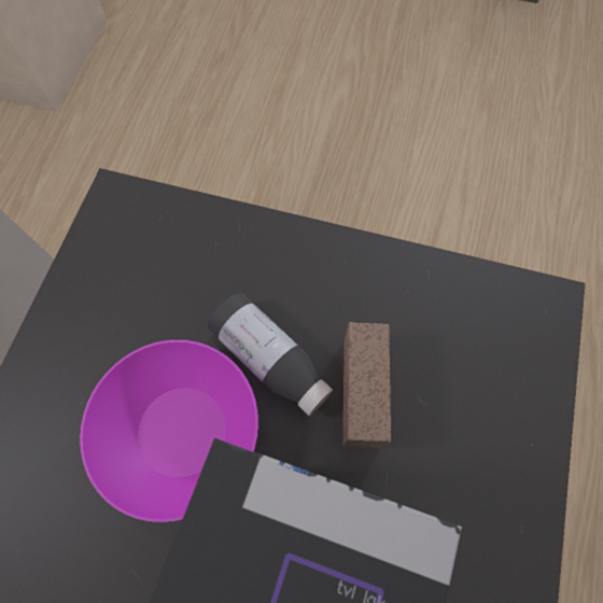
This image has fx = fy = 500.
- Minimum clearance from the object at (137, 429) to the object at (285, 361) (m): 0.014
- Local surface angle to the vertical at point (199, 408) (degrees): 90
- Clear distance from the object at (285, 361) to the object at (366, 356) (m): 0.011
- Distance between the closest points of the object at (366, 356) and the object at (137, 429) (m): 0.071
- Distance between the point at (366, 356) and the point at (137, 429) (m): 0.212
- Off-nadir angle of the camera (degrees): 21
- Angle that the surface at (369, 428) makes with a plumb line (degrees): 90
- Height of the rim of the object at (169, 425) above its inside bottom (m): 0.042
